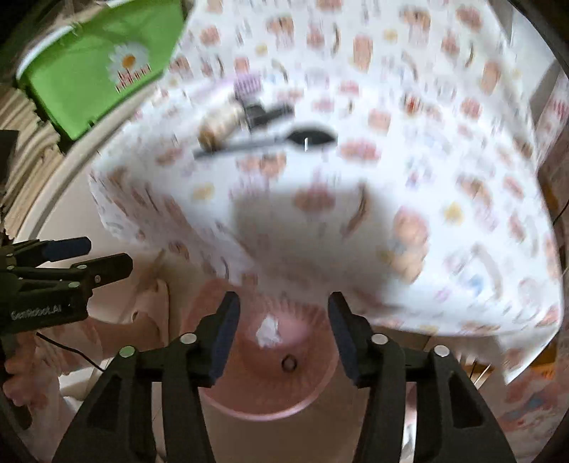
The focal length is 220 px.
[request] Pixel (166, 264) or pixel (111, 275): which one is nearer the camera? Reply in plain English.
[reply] Comparing pixel (166, 264) with pixel (111, 275), the nearer to the camera is pixel (111, 275).
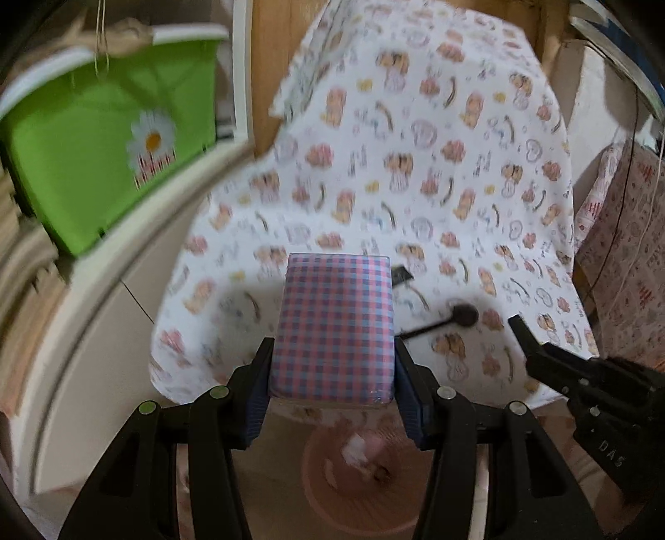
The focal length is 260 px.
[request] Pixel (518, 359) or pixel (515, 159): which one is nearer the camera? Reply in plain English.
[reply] Comparing pixel (518, 359) with pixel (515, 159), the nearer to the camera is pixel (518, 359).
